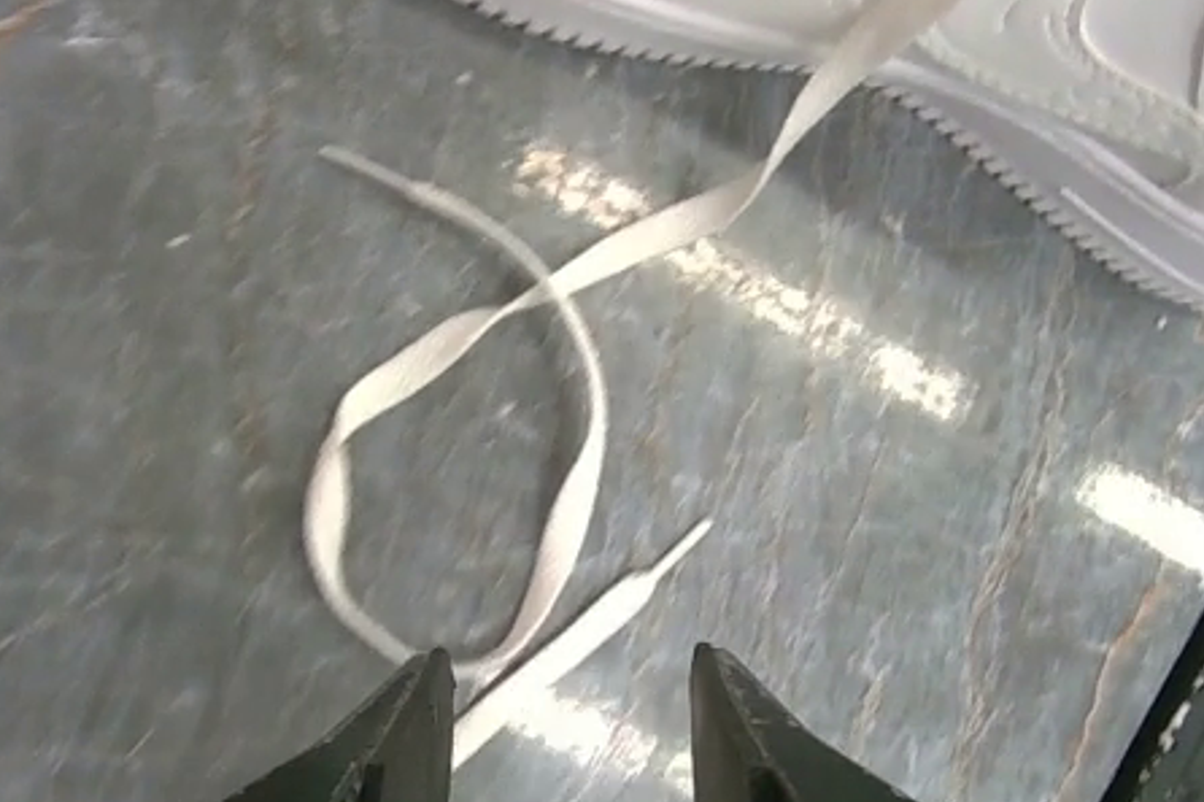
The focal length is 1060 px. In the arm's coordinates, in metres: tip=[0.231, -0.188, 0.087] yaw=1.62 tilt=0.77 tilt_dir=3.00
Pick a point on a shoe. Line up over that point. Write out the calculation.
Shoe: at (1189, 68)
Going straight down, the gripper lands at: (509, 584)
Offset right in the picture ~ 0.092 m
Offset up in the picture ~ 0.088 m
Picture right, in the arm's axes = (cos(yaw), sin(yaw)) = (cos(1.62), sin(1.62)) = (-0.049, 0.999)
Picture up, in the arm's axes = (-sin(yaw), cos(yaw)) = (-0.999, -0.049)
Move = offset right * picture right + offset up * picture up = 0.092 * (-0.049, 0.999) + 0.088 * (-0.999, -0.049) = (-0.092, 0.088) m
Goal = tip + move = (0.231, -0.188) + (-0.092, 0.088) = (0.139, -0.100) m
Length of the move = sqrt((-0.092)**2 + 0.088**2) = 0.127 m
Lined up before the move (within 0.02 m)? 0.127 >= 0.02, so no
